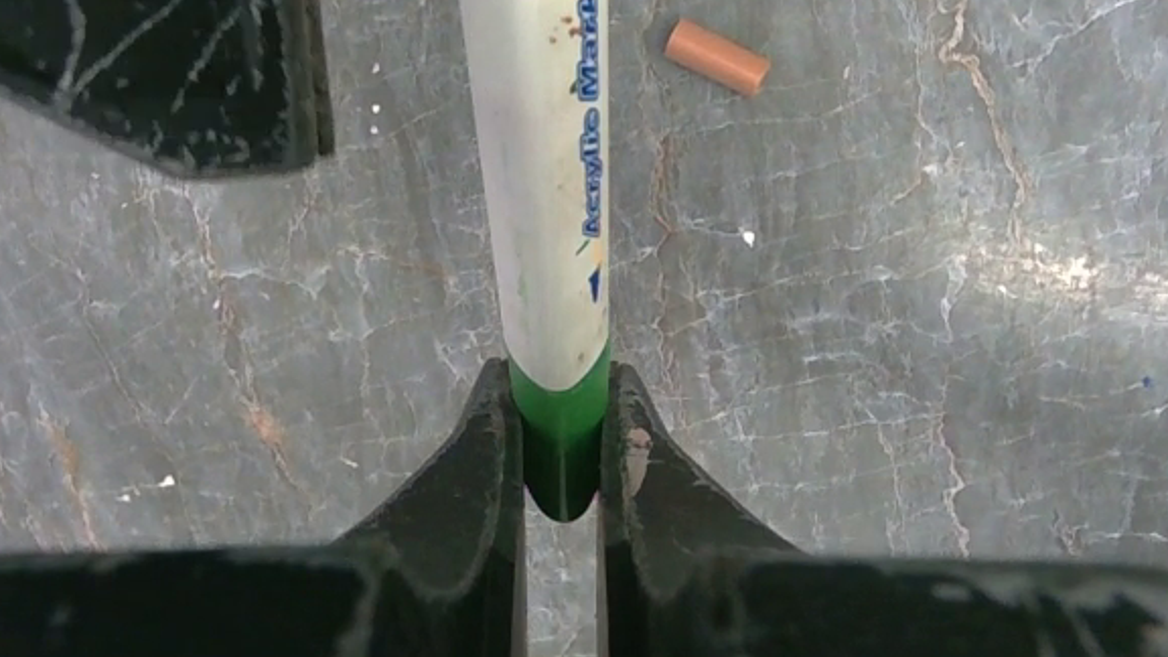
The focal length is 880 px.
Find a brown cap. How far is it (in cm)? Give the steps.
Pixel: (700, 51)
Edges: (670, 35), (763, 80)
Apparent size = √((763 − 670)² + (80 − 35)²) = 103 px
Real size ≈ 3.1 cm
Depth = focal length × real size ÷ apparent size = 880 × 3.1 ÷ 103 = 26.5 cm
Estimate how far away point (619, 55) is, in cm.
27.6
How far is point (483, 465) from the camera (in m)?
0.10
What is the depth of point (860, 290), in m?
0.28
